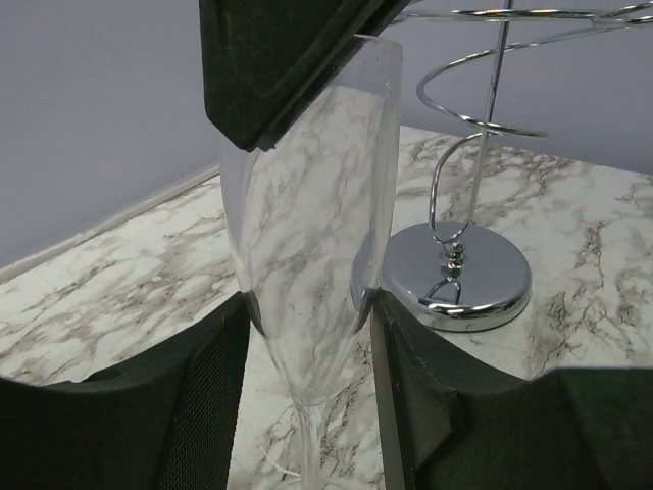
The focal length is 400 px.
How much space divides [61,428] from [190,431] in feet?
0.118

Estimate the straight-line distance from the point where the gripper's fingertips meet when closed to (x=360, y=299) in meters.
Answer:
0.022

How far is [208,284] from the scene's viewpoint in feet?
1.372

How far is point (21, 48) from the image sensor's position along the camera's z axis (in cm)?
42.5

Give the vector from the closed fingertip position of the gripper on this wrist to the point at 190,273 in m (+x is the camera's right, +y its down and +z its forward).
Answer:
(-0.145, 0.006, 0.286)

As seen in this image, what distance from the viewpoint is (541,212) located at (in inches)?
18.75

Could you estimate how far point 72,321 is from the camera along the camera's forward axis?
1.279 ft

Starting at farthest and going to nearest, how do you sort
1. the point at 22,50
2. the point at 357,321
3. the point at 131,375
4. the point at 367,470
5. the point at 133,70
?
the point at 133,70, the point at 22,50, the point at 367,470, the point at 357,321, the point at 131,375

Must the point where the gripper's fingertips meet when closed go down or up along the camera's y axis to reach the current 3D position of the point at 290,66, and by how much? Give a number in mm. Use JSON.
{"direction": "up", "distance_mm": 54}

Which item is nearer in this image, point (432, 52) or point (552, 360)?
point (552, 360)

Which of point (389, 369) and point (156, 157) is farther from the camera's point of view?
point (156, 157)

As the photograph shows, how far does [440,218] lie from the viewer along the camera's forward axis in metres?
0.483

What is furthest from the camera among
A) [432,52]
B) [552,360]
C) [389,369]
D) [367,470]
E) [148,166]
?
[432,52]

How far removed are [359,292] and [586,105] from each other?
610 millimetres

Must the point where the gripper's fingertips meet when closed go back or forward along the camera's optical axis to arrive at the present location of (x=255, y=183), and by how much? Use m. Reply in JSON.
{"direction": "back", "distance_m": 0.037}

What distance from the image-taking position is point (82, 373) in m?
0.338

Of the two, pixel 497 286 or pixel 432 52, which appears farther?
pixel 432 52

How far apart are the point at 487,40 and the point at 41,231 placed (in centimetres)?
68.8

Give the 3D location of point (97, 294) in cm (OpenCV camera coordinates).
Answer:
(-24.5, 4.6, 41.8)

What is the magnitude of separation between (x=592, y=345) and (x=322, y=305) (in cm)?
29.4

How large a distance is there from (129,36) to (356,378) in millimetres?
498

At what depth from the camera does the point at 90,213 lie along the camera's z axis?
0.536 metres

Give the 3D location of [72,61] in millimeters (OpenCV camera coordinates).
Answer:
(-301, -221, 463)

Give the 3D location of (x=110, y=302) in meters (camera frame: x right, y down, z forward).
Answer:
(-0.225, 0.053, 0.406)

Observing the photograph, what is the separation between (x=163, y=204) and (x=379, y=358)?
522 mm

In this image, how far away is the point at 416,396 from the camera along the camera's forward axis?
7.1cm

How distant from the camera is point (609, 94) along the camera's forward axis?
1.800 ft
